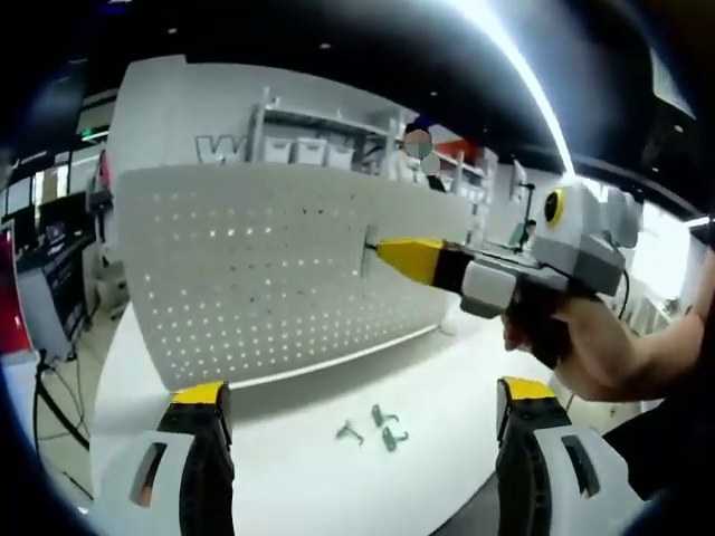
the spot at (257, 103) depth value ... 2.0 metres
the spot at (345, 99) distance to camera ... 2.6 metres
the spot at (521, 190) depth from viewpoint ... 1.7 metres
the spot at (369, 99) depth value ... 2.7 metres
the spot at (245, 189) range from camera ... 0.3 metres
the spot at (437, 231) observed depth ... 0.5 metres
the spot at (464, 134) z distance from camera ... 3.7 metres
